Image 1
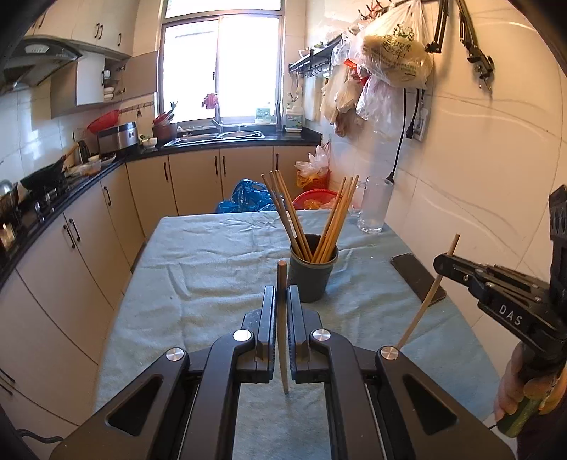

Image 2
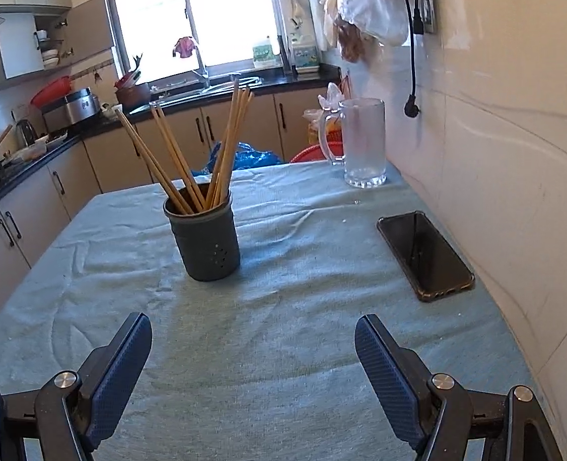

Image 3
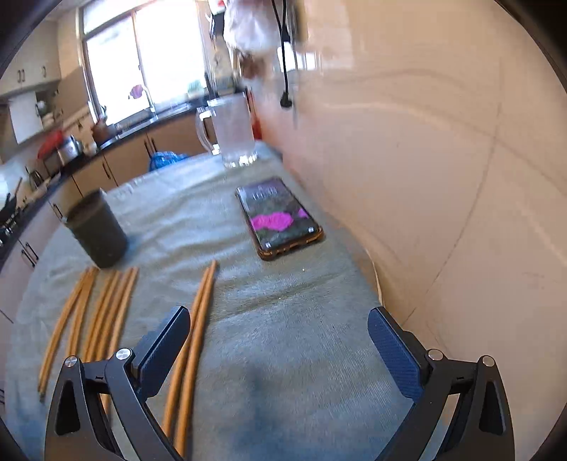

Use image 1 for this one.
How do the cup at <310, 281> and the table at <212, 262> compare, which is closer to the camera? The cup
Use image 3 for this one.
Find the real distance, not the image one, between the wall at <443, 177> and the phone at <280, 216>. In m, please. 0.218 meters
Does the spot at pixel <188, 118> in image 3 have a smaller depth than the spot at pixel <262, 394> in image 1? No
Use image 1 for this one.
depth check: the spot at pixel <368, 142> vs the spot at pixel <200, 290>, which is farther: The spot at pixel <368, 142>
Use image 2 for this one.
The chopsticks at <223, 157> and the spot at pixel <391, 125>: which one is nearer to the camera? The chopsticks at <223, 157>
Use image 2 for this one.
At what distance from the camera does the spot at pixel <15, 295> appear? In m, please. 0.372 meters
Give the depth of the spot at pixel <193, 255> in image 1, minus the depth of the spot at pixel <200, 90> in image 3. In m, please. -0.958 meters
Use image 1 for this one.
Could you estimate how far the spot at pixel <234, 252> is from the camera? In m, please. 0.498 meters
